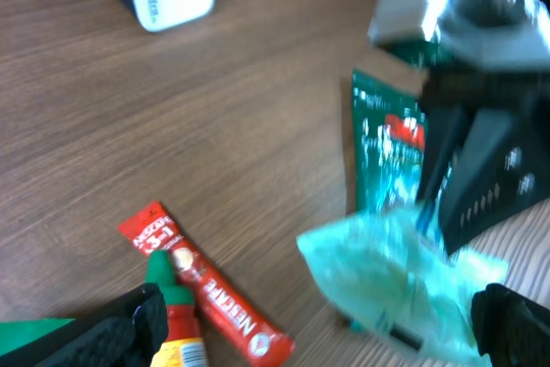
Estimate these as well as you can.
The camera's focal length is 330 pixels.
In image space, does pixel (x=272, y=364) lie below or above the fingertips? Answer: below
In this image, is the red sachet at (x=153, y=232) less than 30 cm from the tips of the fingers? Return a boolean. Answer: true
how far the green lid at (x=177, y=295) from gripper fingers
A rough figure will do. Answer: 15 cm
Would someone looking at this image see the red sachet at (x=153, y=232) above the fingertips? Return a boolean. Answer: true
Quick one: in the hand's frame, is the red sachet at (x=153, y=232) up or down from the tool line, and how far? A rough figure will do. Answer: 7 cm down
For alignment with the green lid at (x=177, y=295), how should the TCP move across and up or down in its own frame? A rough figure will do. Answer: 9 cm left and 8 cm down
